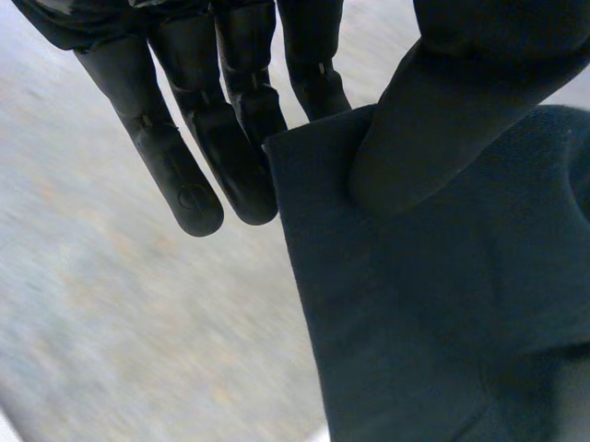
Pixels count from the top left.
1. is pixel x=270, y=327 closer than 90 cm to the camera
True or false?
True
2. Distance of pixel x=150, y=411 relative to pixel x=52, y=209?
Approx. 36.1 cm
3. I want to know how far pixel x=52, y=209 is from the camera.
Approx. 58.8 cm
4. What's the camera's distance to pixel x=50, y=173?
Approx. 59.7 cm
